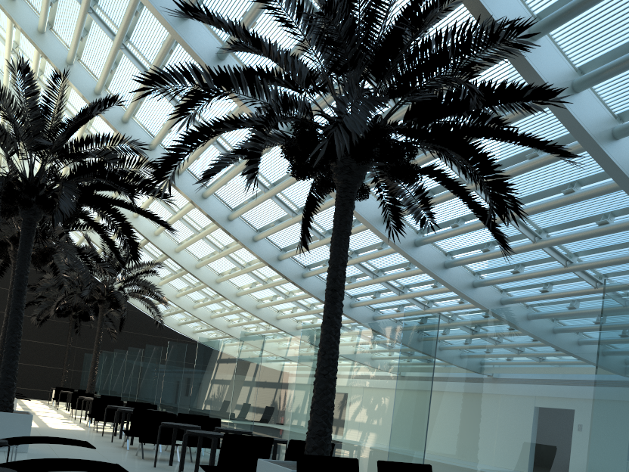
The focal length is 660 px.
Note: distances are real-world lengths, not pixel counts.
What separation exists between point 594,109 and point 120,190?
758cm

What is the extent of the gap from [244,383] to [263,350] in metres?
0.76

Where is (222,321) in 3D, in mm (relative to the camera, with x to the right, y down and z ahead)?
(-4469, 4096, 31961)

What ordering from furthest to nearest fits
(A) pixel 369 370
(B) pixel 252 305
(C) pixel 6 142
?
(B) pixel 252 305
(C) pixel 6 142
(A) pixel 369 370

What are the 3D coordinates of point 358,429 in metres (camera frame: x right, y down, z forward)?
(0.62, 2.70, 9.00)

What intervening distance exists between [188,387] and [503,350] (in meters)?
11.8

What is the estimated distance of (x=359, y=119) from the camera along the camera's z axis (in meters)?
6.60

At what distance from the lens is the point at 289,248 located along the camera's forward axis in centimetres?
2042

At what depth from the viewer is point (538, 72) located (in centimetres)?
930

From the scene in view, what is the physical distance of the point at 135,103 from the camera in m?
17.8

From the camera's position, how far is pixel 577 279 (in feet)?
47.5

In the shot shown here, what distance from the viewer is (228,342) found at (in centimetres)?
1483

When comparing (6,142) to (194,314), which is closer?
(6,142)

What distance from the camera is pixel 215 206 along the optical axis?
1992 centimetres

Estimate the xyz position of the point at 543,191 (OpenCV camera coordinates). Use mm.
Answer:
(4151, -780, 12229)

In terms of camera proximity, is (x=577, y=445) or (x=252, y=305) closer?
(x=577, y=445)

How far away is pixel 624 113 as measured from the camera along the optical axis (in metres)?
9.91

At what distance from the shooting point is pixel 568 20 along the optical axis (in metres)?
8.85

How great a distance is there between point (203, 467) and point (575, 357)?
5.26 metres

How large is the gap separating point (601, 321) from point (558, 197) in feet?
22.5

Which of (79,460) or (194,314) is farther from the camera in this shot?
(194,314)

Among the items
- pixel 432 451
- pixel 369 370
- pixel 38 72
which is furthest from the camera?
pixel 38 72

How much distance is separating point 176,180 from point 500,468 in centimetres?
1489
